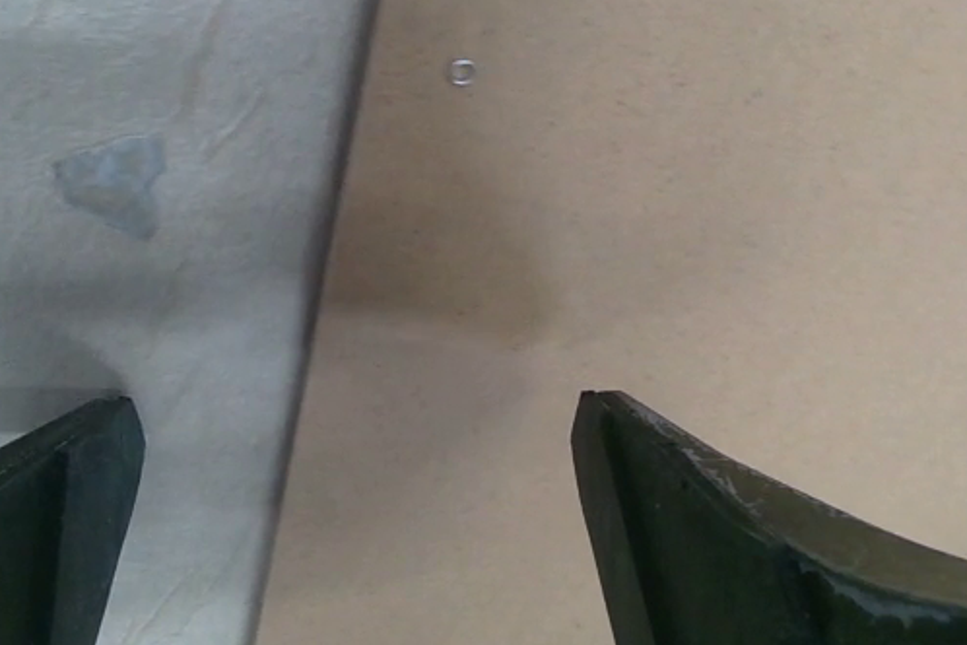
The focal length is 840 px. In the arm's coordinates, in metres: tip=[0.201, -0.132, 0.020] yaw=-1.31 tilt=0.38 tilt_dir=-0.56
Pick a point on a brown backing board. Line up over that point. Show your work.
Brown backing board: at (799, 197)
Spot straight below the gripper: (344, 370)
Offset right in the image ≈ 0.092 m
Offset up in the image ≈ 0.025 m
Image right, in the arm's axes = (cos(yaw), sin(yaw)) = (cos(-1.31), sin(-1.31)) = (0.258, -0.966)
Image up, in the arm's axes = (-sin(yaw), cos(yaw)) = (0.966, 0.258)
Move = offset right × image right + offset up × image up = 0.092 × (0.258, -0.966) + 0.025 × (0.966, 0.258) = (0.048, -0.082) m
Goal = tip + move = (0.201, -0.132) + (0.048, -0.082) = (0.249, -0.214) m
Distance to move = √(0.048² + (-0.082)²) = 0.095 m
Lined up to begin with (within 0.02 m)? 0.095 ≥ 0.02, so no
